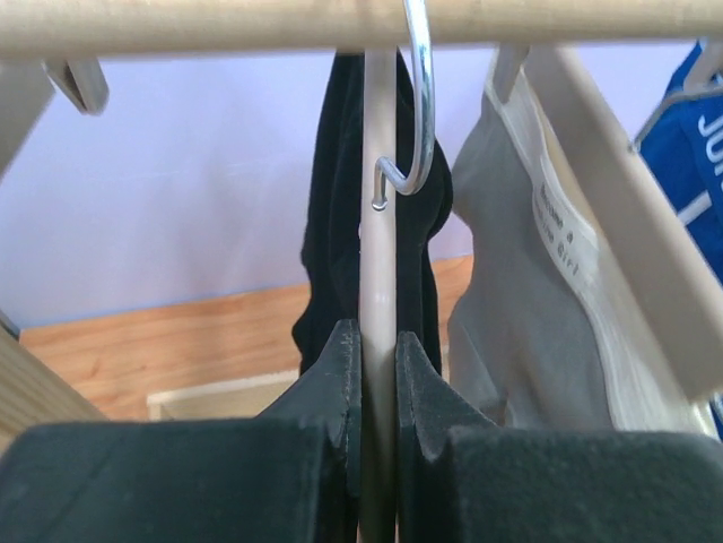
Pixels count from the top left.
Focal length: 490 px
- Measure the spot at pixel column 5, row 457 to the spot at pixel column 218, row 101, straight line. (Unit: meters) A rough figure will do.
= 0.51
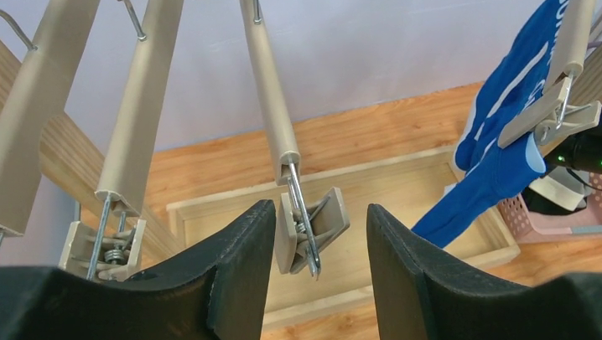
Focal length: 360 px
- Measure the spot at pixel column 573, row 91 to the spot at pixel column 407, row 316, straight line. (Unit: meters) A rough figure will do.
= 0.45
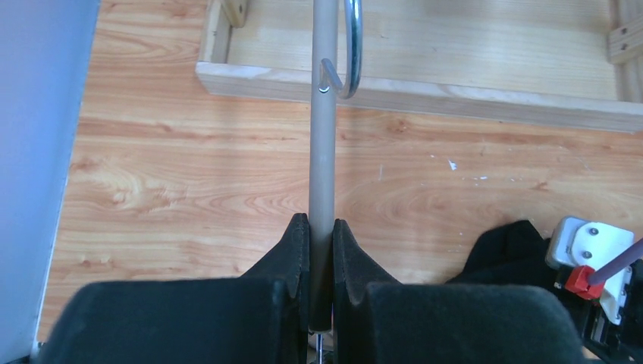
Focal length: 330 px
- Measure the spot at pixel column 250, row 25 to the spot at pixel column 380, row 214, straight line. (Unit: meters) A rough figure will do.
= 0.30
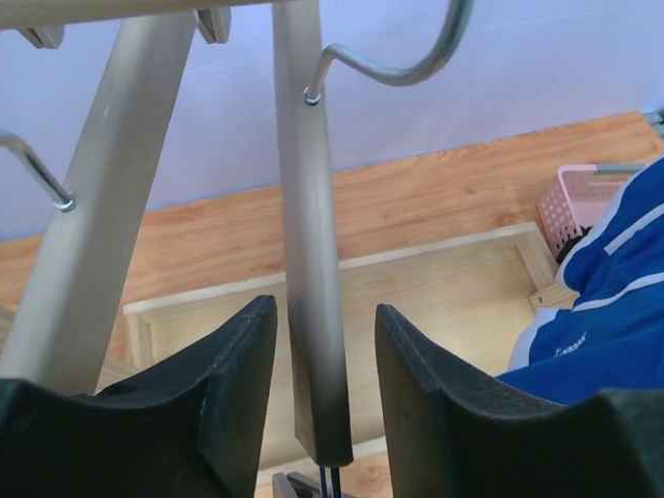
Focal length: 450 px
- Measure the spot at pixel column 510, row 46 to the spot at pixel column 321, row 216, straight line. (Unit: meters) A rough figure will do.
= 0.57
